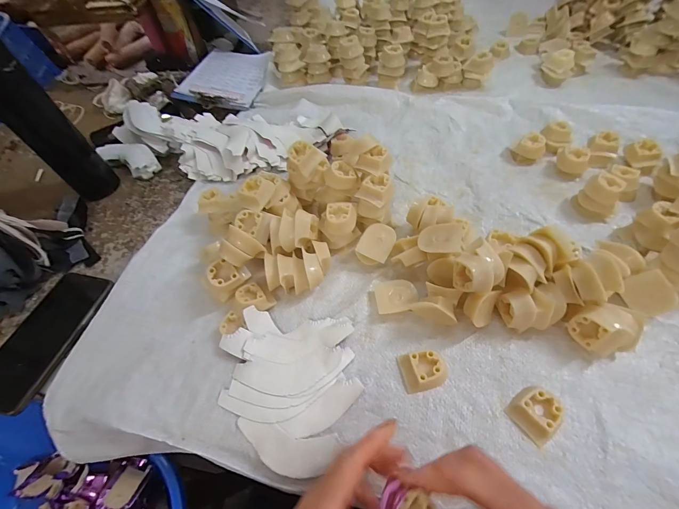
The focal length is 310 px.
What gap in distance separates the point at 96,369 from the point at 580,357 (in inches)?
20.11

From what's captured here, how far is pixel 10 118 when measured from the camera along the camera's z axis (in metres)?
0.424

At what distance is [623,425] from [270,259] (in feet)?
1.238

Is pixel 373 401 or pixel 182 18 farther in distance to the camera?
pixel 182 18

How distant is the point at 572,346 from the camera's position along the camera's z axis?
0.323 metres

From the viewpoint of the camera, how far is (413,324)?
35.6 centimetres

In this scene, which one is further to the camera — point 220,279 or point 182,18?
point 182,18

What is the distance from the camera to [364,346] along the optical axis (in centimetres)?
34.4

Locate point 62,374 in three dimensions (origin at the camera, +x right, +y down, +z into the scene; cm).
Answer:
(-30.5, 13.2, 34.6)

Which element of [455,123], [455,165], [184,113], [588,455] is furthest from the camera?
[184,113]

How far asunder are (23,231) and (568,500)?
67.3cm

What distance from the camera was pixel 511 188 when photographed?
0.448 metres

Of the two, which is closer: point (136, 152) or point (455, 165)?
point (455, 165)

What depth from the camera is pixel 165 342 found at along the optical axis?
1.172 feet

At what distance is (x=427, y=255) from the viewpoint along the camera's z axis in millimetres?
367

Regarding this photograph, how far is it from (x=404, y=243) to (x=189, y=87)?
1.806 feet

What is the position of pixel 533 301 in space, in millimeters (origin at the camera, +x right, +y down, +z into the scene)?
(191, 46, 309)

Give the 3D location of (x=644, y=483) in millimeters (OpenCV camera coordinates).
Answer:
(250, 188, 258)

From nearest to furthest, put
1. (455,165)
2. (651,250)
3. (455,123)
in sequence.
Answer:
(651,250)
(455,165)
(455,123)

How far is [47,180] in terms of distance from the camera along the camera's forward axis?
58.2cm

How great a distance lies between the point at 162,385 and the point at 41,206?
43.6cm

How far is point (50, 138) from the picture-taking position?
1.533 feet

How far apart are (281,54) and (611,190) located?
0.595m
